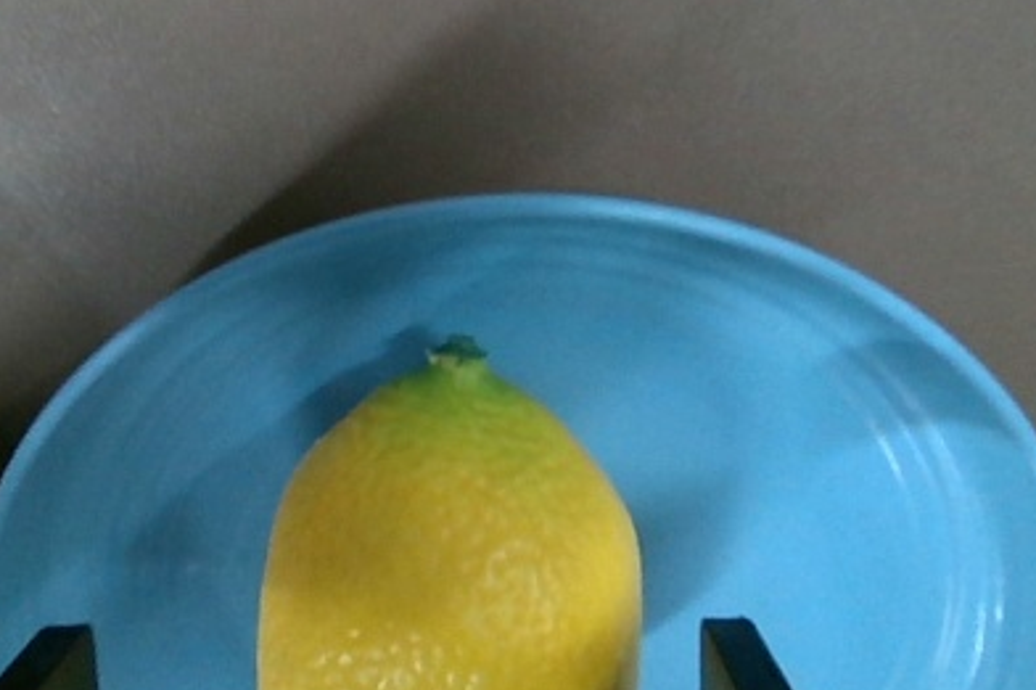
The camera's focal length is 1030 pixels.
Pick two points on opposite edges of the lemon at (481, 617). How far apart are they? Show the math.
Actual size ≈ 5.7 cm
Edges: (260, 611), (640, 622)
Size in the image = √((640 - 260)² + (622 - 611)²) = 380 px
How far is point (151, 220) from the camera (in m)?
0.185
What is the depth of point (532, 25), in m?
0.168
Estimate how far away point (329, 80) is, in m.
0.173
